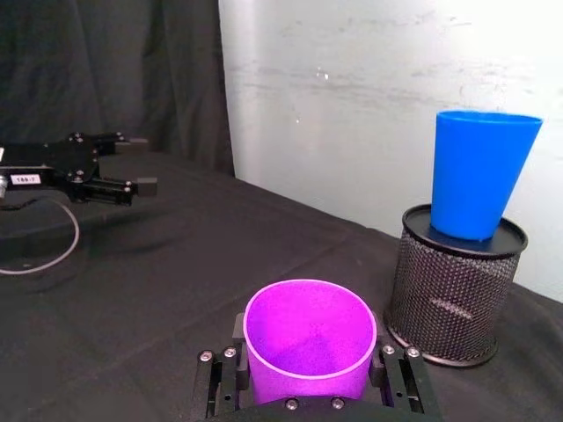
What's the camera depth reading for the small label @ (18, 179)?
The small label @ (18, 179) sits about 310 millimetres away.
